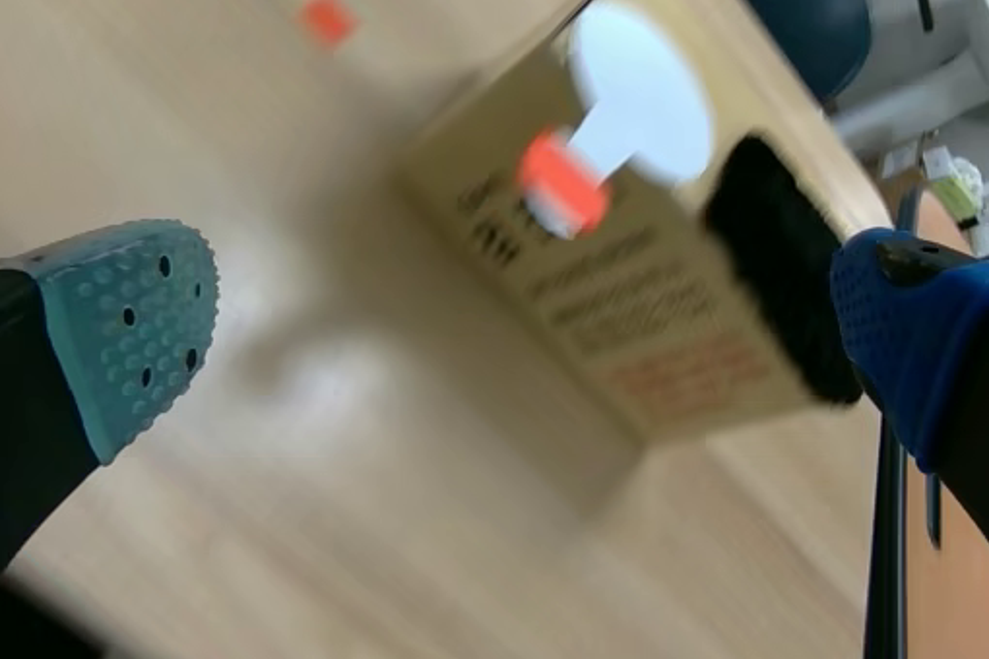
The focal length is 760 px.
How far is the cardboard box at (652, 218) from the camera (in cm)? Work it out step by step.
True span ≈ 16.9 cm
Edge pixels: (515, 56), (808, 403)
Span in the image = √((808 - 515)² + (403 - 56)²) = 454 px
Distance from the camera = focal length × true span / span in the image = 760 × 16.9 / 454 = 28.3 cm
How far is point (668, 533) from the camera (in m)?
0.349
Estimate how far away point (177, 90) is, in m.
0.255
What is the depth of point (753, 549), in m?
0.390
